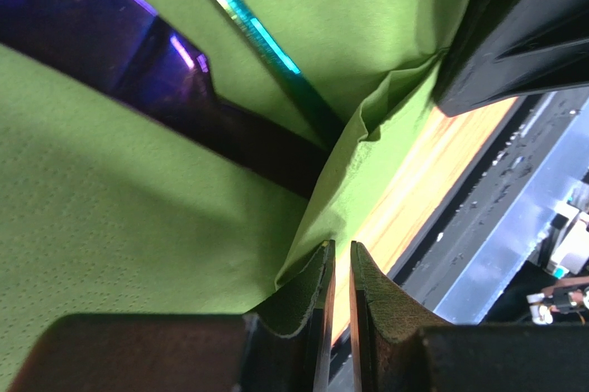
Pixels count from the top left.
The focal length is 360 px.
Which half of the picture (right or left) would you mask so that the part of the napkin at [108, 210] stays visible?
[A] left
[B] right
[B]
For a grab at the centre of this view, which way should the robot correct to get the napkin at [108, 210], left or right?
[A] left
[B] right
[A]
